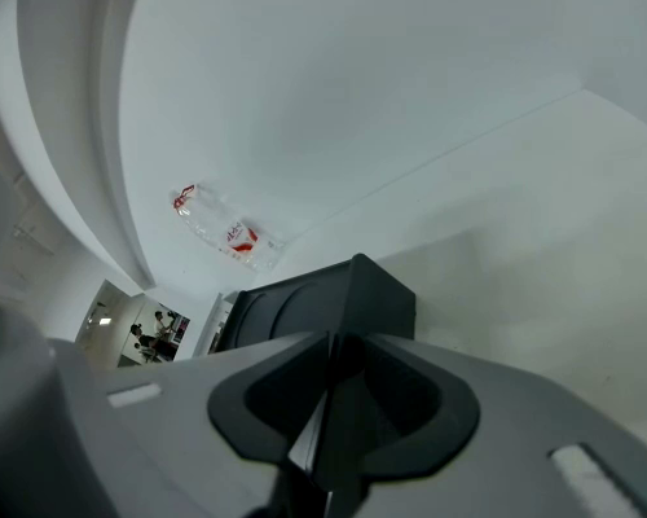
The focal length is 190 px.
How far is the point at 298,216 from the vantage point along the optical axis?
1.371ft

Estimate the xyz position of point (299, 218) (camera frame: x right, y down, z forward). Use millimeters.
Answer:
(-53, -88, 421)

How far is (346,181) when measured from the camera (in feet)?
1.036

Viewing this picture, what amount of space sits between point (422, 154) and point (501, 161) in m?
0.115

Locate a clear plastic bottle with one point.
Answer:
(225,225)

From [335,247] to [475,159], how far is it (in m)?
0.236

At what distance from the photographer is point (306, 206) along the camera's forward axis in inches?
15.32

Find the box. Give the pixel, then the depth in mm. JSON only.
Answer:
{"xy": [318, 307], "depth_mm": 147}

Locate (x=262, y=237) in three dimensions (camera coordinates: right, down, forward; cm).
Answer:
(-15.4, -5.2, 48.1)

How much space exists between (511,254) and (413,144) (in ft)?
0.664

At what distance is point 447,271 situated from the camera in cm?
15.1

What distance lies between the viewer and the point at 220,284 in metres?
0.940

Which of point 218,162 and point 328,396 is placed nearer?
point 328,396

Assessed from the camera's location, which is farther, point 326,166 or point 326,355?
point 326,166

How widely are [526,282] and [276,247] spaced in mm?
484

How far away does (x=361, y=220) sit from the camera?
29.7 centimetres

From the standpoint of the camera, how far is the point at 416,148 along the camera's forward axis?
0.766ft

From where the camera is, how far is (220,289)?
1003mm

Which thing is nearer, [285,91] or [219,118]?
[285,91]
